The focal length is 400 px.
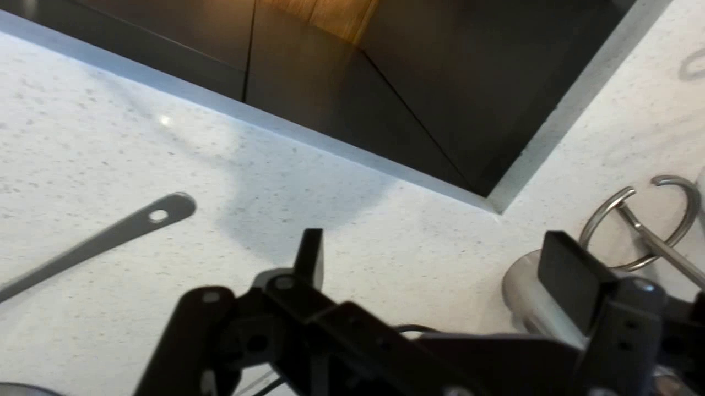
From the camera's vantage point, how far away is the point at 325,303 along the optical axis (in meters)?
0.106

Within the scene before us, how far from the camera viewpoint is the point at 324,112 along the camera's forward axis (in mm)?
479

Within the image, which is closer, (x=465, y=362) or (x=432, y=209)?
(x=465, y=362)

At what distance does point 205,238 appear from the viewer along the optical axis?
0.358m

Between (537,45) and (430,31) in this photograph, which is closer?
(537,45)

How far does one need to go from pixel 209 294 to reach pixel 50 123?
25.7 cm

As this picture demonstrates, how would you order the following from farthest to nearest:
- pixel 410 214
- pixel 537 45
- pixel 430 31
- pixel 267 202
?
pixel 430 31, pixel 537 45, pixel 410 214, pixel 267 202

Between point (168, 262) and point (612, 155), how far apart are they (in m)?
0.431

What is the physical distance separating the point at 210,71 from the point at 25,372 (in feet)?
1.169

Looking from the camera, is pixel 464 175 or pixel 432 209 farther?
pixel 464 175

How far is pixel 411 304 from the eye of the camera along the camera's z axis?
1.514 ft

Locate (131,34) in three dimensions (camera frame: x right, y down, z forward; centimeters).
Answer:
(-22.4, -16.6, 40.6)

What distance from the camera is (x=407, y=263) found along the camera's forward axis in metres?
0.424

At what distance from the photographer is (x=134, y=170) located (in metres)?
0.311

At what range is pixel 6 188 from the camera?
0.299 meters

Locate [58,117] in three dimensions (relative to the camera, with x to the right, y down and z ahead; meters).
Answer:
(-0.205, -0.056, 0.279)

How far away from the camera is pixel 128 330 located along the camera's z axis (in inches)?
15.80

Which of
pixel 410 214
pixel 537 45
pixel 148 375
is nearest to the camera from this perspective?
pixel 148 375

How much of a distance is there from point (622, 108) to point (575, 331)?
0.687 feet

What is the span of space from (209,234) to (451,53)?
1.592 ft

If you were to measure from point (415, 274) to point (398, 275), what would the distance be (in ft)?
0.063

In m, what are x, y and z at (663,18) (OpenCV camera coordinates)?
(0.247, -0.145, 0.324)

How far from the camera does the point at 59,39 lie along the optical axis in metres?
0.267
